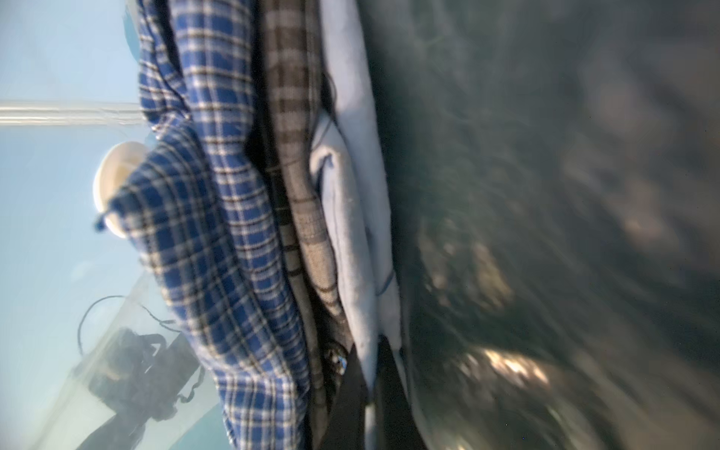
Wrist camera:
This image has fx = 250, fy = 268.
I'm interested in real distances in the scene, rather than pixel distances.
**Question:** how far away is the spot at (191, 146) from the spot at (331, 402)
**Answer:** 3.9 inches

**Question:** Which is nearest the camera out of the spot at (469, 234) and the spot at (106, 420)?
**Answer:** the spot at (469, 234)

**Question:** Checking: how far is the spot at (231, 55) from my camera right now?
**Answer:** 2.5 inches

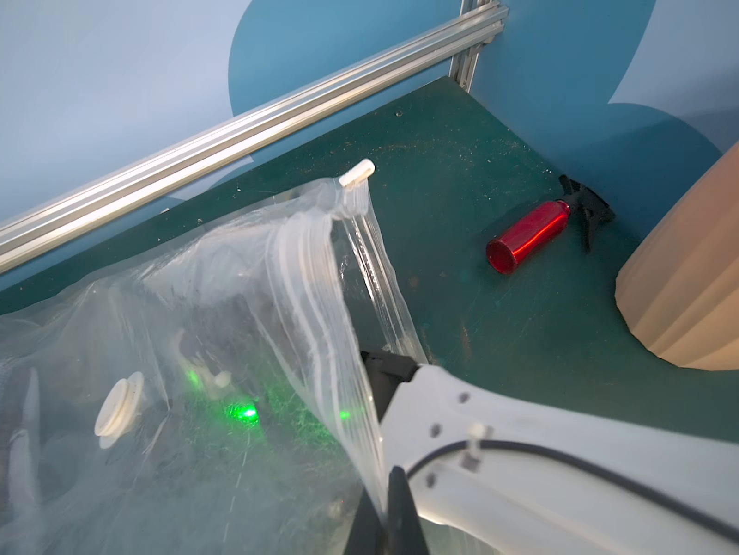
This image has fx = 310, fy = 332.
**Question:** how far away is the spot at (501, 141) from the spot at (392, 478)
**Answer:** 20.2 inches

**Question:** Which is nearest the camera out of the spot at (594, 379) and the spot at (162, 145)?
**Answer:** the spot at (594, 379)

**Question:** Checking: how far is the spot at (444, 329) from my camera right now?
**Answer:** 14.5 inches

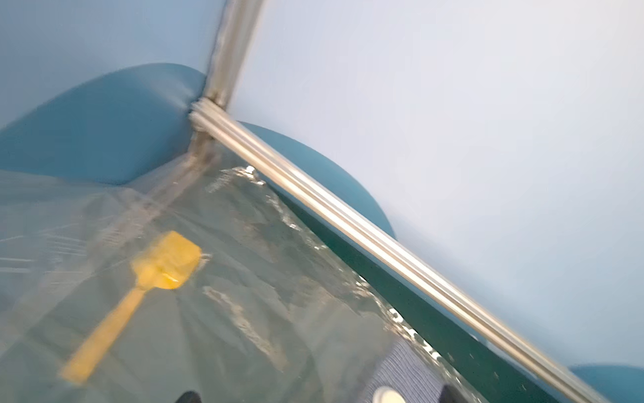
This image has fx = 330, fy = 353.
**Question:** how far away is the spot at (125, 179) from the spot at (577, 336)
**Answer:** 30.2 inches

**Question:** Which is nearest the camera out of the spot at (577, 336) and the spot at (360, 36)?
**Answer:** the spot at (360, 36)

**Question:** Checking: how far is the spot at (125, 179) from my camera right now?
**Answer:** 17.6 inches

